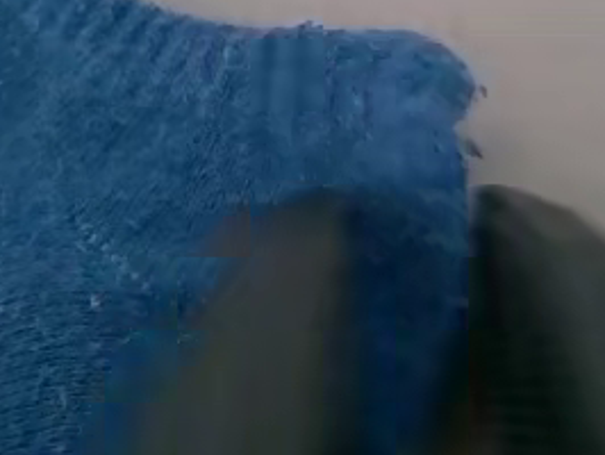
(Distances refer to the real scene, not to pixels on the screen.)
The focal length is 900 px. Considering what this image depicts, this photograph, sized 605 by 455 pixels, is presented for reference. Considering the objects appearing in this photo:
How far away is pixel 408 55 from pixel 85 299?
4.6 cm

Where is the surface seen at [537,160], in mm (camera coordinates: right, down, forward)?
(26, -8, 99)

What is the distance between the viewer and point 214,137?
10.7cm

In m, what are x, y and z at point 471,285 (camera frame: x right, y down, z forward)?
(0.017, 0.006, 0.089)

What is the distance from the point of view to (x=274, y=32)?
0.112 meters

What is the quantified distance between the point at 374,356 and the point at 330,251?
1.5 cm

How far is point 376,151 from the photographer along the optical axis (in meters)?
0.095

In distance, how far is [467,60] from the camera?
10.8cm

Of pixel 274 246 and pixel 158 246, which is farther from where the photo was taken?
pixel 158 246

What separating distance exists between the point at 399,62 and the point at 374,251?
0.088ft

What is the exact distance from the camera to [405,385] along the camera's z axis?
8.8 cm

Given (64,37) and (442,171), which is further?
(64,37)

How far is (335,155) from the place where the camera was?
98mm

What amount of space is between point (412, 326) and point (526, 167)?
24 mm

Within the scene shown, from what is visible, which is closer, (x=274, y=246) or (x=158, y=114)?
(x=274, y=246)

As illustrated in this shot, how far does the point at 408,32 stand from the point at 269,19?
21mm

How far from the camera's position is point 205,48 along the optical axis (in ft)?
0.375

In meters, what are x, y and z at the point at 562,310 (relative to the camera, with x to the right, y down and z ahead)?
(0.021, 0.007, 0.073)

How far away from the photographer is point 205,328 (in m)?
0.071

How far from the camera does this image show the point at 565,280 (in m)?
0.075
